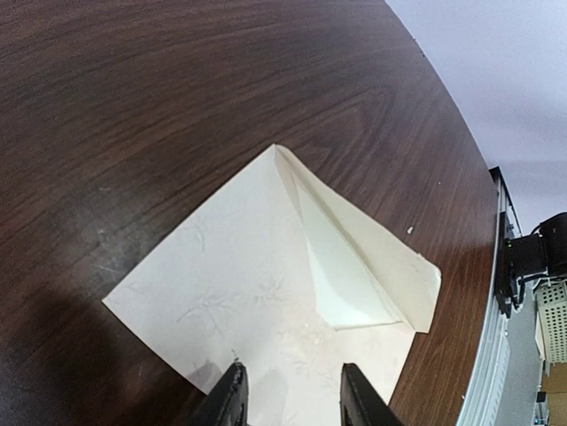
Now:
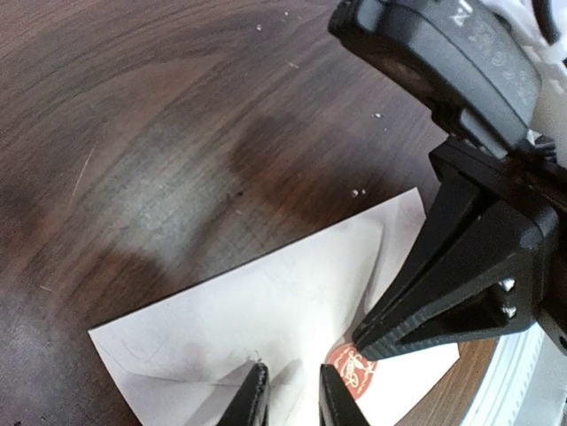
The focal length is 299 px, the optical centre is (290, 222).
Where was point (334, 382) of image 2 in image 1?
on the gripper
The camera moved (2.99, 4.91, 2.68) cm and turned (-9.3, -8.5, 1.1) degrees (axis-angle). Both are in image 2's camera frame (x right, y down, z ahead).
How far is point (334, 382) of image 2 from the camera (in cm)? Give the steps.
Match in image 1: it moves with the camera, so can't triangulate
Depth ~ 7.8 cm
